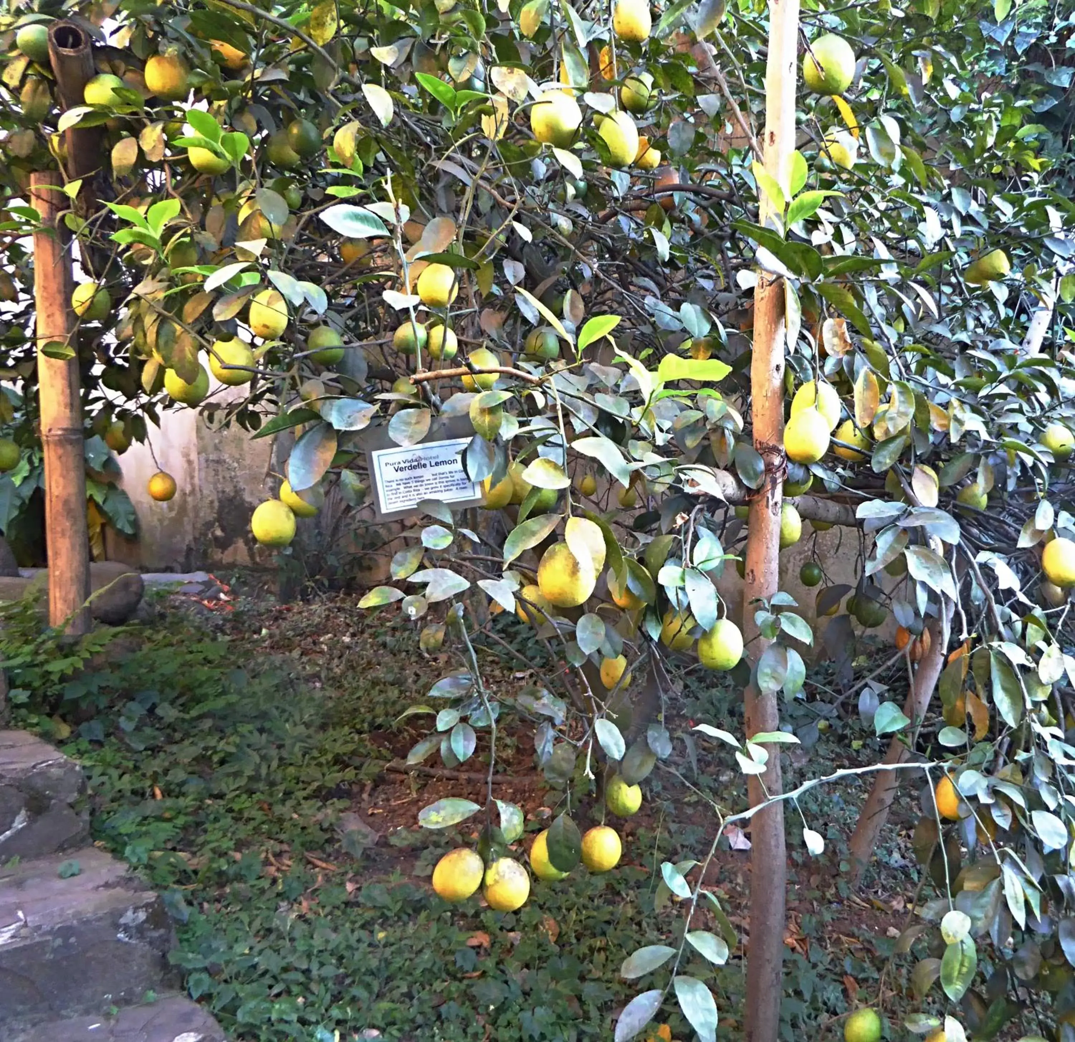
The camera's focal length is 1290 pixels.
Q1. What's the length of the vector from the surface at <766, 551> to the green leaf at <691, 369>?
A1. about 0.4 meters

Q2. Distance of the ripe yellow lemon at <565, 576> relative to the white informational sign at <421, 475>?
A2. about 0.3 meters

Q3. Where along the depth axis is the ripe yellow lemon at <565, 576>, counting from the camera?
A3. about 1.6 meters

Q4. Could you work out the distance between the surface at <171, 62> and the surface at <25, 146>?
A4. about 0.6 meters

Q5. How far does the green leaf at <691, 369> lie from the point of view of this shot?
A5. about 1.6 meters

